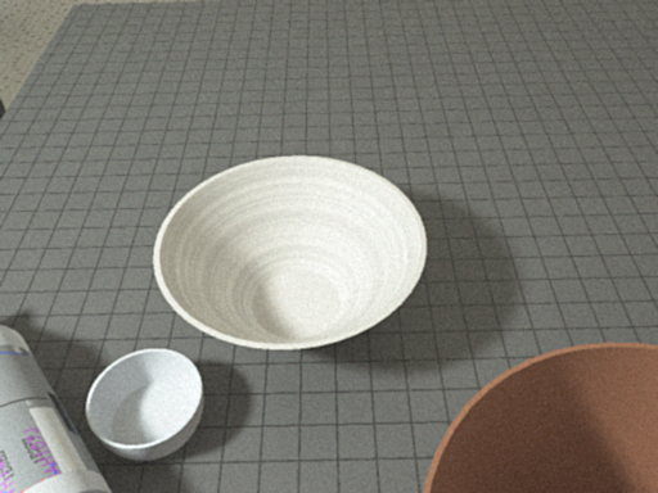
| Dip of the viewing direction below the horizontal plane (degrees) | 45 |
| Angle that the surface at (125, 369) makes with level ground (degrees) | 84 |
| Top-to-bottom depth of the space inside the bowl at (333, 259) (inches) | 3 |
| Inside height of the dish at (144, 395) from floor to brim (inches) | 1 |
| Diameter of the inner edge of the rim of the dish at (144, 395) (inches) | 3 |
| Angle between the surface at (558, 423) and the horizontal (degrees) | 78 |
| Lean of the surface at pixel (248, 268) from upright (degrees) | 40 |
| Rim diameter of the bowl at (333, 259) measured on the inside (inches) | 7 |
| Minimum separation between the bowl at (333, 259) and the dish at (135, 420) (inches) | 1 |
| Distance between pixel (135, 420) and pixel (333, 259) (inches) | 8 |
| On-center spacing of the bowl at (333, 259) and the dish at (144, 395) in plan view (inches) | 6 |
